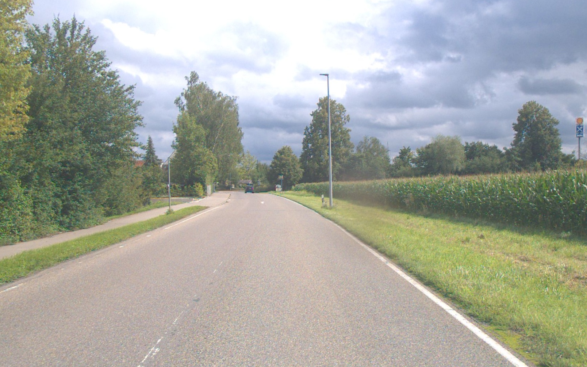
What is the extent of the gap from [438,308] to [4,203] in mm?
17585

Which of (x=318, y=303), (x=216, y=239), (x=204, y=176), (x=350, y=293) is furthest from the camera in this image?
(x=204, y=176)

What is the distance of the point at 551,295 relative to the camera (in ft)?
25.8

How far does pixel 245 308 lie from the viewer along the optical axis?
278 inches

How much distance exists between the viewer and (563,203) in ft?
61.7

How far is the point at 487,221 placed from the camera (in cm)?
2295

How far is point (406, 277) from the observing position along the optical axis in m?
9.63

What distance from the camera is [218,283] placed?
9109 millimetres

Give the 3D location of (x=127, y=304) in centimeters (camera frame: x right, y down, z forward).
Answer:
(-212, 147, 754)

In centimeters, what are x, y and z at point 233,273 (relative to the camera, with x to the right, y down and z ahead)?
(-103, 147, 1012)

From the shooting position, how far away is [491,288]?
8.19 metres

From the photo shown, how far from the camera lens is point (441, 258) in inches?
427

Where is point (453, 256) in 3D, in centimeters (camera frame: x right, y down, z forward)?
(317, 137, 1162)

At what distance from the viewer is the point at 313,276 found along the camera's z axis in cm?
963

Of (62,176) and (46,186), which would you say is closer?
(46,186)

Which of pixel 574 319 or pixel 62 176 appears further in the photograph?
pixel 62 176

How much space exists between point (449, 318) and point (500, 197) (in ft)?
55.5

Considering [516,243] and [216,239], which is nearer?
[516,243]

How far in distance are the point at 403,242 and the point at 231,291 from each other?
694 cm

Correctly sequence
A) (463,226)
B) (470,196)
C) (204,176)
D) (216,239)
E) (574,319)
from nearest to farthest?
(574,319)
(216,239)
(463,226)
(470,196)
(204,176)

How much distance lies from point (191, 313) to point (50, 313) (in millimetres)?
1743

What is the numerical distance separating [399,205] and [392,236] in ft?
85.9

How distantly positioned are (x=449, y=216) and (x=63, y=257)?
19.6m
